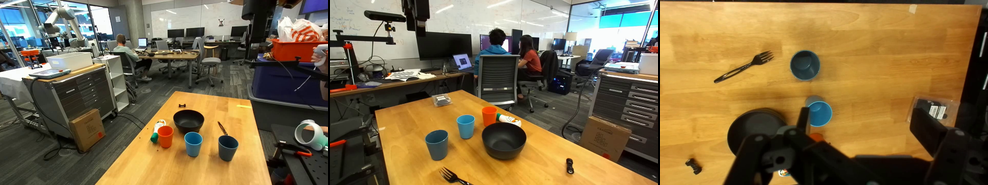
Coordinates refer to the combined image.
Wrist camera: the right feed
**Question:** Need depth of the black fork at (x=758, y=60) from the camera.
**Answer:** 51.9 centimeters

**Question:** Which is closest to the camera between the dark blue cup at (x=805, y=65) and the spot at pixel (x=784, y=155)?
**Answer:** the spot at pixel (x=784, y=155)

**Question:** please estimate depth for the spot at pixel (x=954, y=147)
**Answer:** 9.4 centimeters

